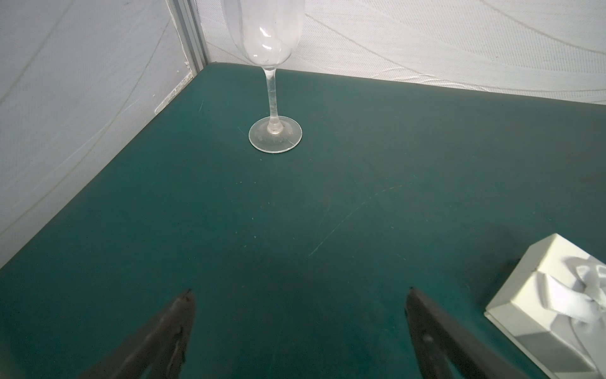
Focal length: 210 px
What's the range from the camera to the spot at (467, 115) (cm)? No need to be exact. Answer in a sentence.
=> In camera coordinates, the spot at (467, 115) has a depth of 31 cm.
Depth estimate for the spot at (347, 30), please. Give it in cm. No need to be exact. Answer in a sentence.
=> The camera sees the spot at (347, 30) at a depth of 32 cm.
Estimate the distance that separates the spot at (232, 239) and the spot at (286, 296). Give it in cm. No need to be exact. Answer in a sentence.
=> The vector from the spot at (232, 239) to the spot at (286, 296) has a length of 7 cm.
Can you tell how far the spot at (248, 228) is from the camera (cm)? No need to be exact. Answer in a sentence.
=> The spot at (248, 228) is at a depth of 20 cm.
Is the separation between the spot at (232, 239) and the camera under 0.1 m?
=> no
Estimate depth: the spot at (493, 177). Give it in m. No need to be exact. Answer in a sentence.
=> From the viewpoint of this photo, the spot at (493, 177) is 0.23 m away.
